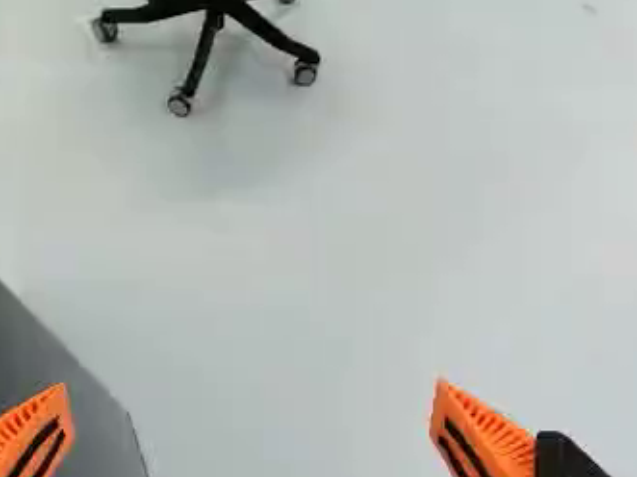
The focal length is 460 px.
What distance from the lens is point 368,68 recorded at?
5.054 feet

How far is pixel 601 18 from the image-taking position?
1.900m

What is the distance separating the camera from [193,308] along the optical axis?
0.994 meters

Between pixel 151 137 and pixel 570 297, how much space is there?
1.140 m

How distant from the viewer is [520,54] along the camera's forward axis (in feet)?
5.584

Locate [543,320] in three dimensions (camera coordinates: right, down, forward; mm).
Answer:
(522, 199, 1148)

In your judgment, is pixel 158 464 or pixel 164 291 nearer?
pixel 158 464

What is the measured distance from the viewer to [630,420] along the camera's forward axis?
41.16 inches

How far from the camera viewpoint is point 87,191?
1.113 metres

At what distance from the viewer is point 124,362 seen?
0.899 m

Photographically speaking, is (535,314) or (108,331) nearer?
(108,331)

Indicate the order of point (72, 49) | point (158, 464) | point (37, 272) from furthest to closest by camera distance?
point (72, 49)
point (37, 272)
point (158, 464)

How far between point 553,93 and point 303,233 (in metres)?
0.989

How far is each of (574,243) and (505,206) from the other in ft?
0.629

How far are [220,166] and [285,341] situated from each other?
514 millimetres

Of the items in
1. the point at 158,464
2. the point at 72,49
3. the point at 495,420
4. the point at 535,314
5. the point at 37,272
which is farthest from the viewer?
the point at 72,49

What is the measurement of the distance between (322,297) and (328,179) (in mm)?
349

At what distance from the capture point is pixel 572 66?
1.711 m

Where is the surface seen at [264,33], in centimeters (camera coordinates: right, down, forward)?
(-16.0, -57.6, 138.1)

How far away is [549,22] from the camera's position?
1832mm

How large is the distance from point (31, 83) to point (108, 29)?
28.3 centimetres

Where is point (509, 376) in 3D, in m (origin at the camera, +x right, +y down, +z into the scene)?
(0.415, 0.308, 1.050)

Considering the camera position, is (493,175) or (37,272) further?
(493,175)
